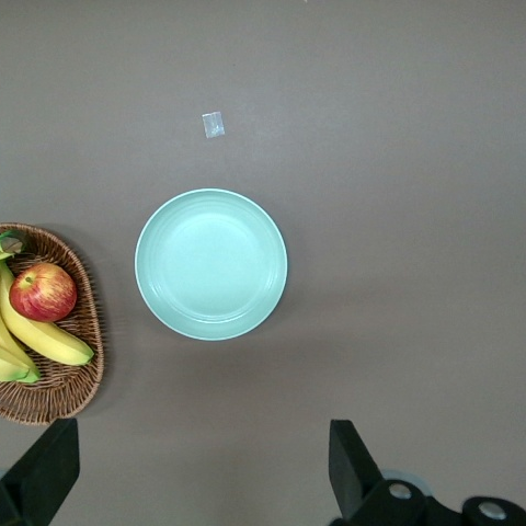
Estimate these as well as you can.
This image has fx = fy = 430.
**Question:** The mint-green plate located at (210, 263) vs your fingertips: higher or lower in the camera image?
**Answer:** higher

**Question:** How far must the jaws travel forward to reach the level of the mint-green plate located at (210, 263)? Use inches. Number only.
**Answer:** 16.1

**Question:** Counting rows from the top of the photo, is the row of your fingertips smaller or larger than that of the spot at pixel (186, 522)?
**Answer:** smaller

